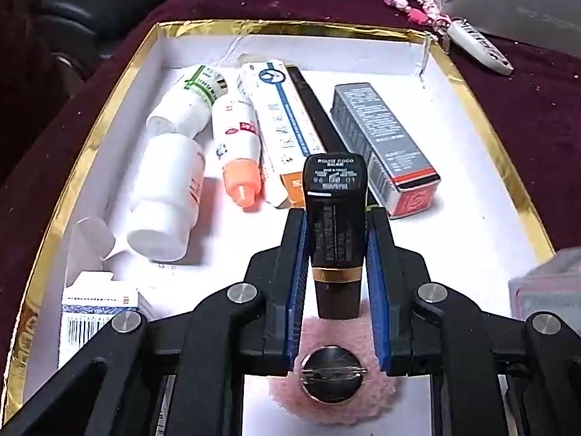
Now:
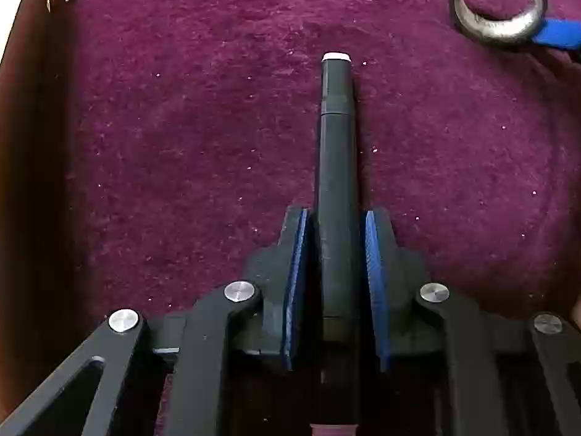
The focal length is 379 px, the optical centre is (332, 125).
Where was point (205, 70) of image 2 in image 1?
[553, 161]
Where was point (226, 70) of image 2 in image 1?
[563, 164]
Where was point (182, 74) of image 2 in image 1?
[543, 161]
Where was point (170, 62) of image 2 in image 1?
[533, 152]
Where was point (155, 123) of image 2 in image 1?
[541, 185]
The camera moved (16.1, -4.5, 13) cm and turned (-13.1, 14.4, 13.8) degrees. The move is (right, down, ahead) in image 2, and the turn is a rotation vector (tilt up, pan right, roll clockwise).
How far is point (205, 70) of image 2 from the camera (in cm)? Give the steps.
Same point in image 1: (553, 161)
Lens distortion: too large to triangulate
Depth by eye ≈ 16.9 cm
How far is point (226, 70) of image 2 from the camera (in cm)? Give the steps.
Same point in image 1: (563, 164)
Lens distortion: too large to triangulate
Depth by eye ≈ 17.0 cm
